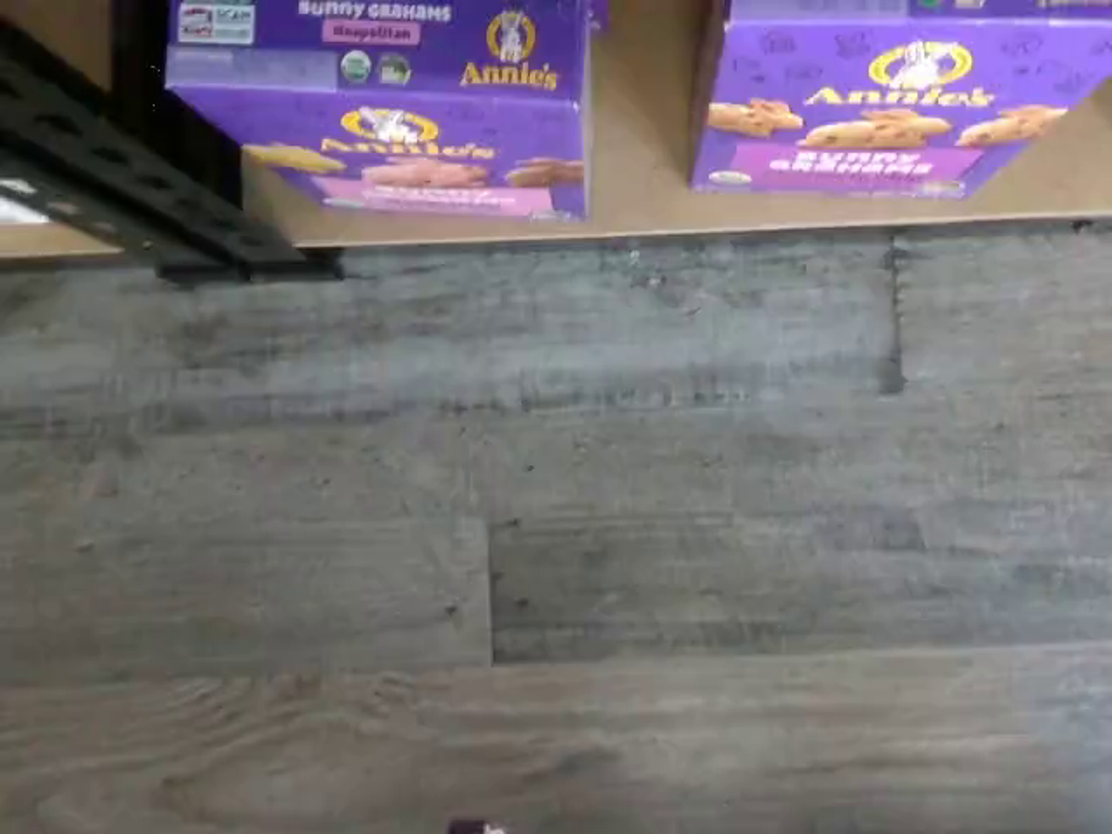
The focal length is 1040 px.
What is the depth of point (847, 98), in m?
0.395
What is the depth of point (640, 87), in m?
0.541
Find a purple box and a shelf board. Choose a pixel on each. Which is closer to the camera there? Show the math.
Purple box: at (445, 108), depth ≈ 35.2 cm
Shelf board: at (647, 56), depth ≈ 54.1 cm
Compare the depths: 35.2 < 54.1
Answer: purple box
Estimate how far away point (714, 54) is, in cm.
39.3
